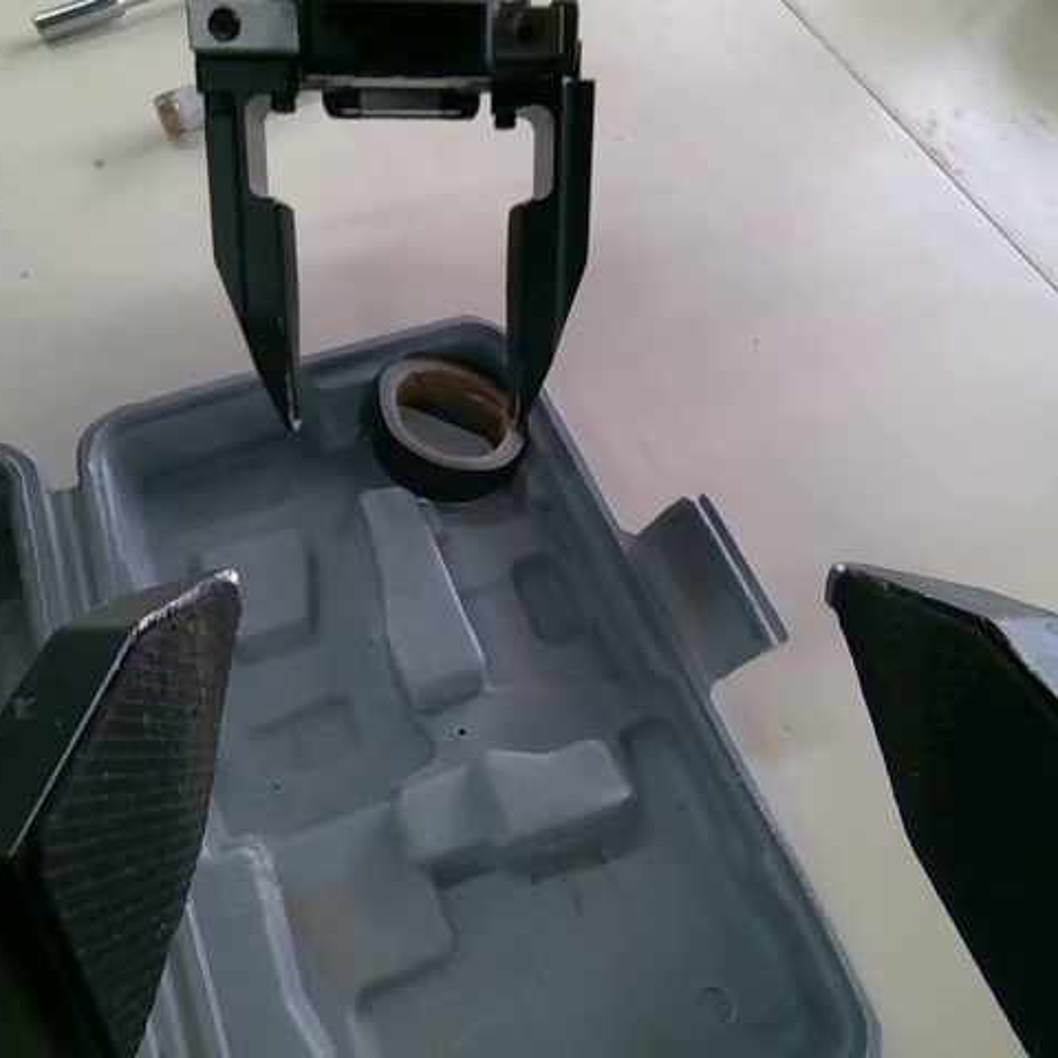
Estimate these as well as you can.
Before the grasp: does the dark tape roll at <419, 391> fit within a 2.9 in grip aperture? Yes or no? Yes.
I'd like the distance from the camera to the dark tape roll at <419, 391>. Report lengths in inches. 9.4 in.
